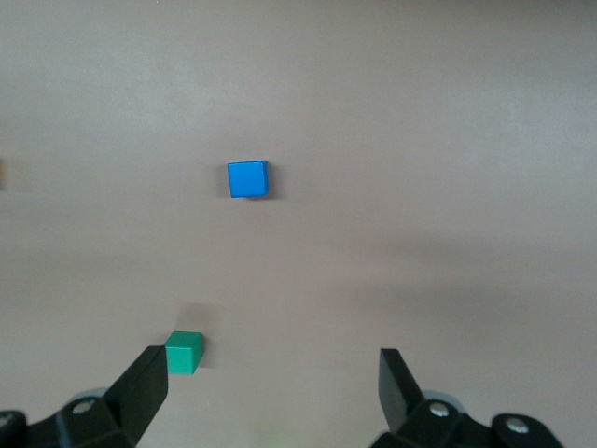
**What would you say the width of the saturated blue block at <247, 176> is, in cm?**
5 centimetres

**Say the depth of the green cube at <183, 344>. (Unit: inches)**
23 inches

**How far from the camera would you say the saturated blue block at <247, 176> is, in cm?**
51 centimetres

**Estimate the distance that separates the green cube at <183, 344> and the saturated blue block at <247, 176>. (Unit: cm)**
29 centimetres

